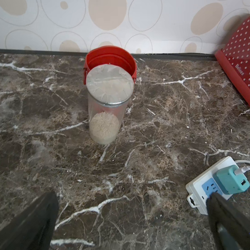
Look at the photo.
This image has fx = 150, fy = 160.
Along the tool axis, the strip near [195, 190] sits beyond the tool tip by 140 millimetres.
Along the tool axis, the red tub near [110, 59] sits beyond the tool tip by 283 millimetres.
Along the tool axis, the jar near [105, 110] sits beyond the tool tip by 141 millimetres.
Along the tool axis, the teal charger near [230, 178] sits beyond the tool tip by 138 millimetres.
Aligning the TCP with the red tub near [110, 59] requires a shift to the left.
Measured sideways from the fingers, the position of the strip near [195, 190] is 127 millimetres right.
